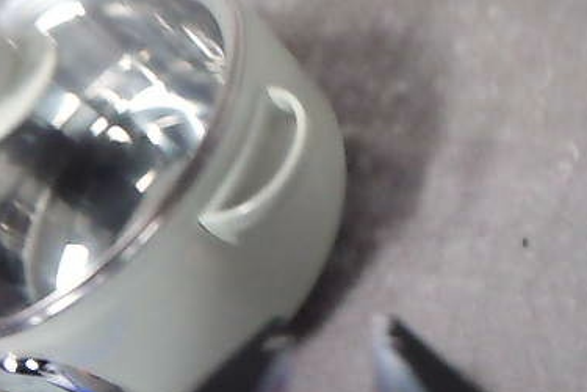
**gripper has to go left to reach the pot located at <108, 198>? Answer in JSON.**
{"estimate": true}

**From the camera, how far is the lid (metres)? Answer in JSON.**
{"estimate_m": 0.44}

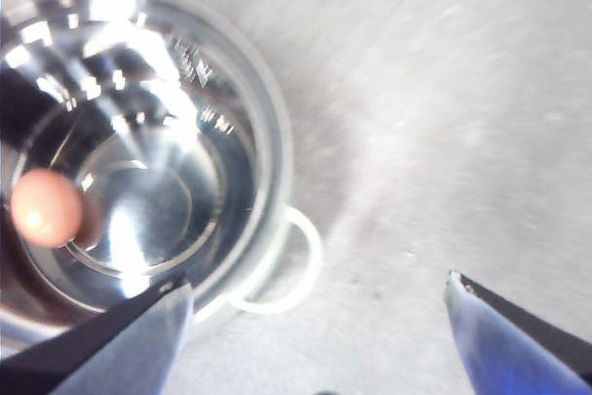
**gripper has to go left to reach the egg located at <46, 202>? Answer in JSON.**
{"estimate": true}

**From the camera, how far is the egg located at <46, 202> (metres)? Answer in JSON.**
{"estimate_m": 0.32}

